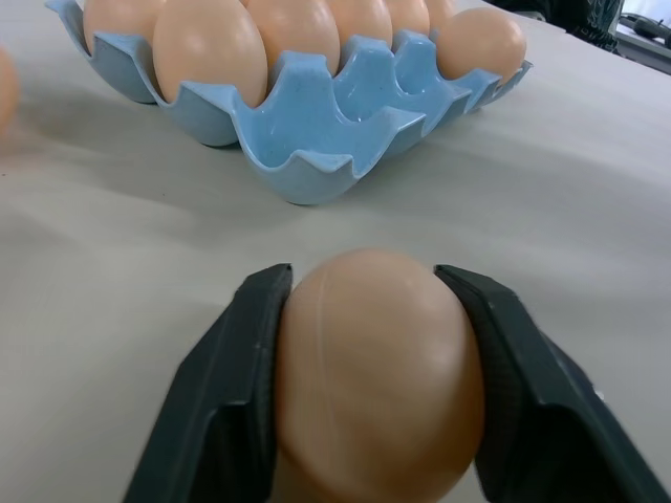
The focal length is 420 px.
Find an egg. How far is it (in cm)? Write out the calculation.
Position in the image: (208, 42)
Opposite edges: (153, 53), (264, 53)
Size in the image = 264 − 153 = 111 px
Real size ≈ 4.1 cm
Depth = focal length × real size ÷ size in the image = 420 × 4.1 ÷ 111 = 15.5 cm
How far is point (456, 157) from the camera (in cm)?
20.7
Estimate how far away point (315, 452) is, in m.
0.07
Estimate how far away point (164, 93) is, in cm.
15.6
